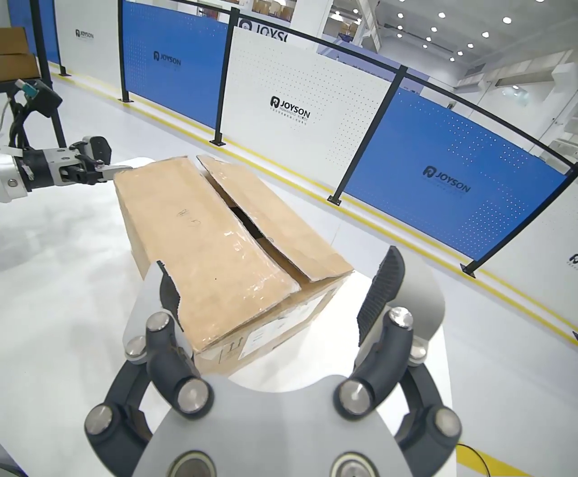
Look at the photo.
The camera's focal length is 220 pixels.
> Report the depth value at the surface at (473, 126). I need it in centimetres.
156.5
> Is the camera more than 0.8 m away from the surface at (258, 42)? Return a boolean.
true
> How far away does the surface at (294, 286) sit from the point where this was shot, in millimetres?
252
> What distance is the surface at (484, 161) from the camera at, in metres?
1.632
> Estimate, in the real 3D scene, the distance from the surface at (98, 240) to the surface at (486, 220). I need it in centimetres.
257.0
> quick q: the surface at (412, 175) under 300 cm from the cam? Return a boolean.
true
